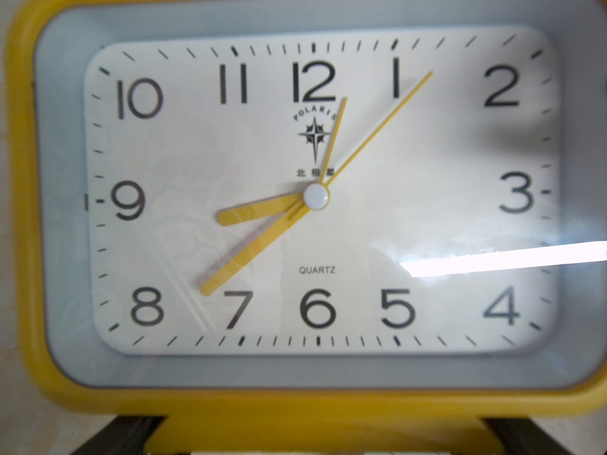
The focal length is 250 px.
Prompt: how far is the hand from the yellow alarm clock at the finger tips
Roughly is fine.
Response: About 0.06 metres from the yellow alarm clock.

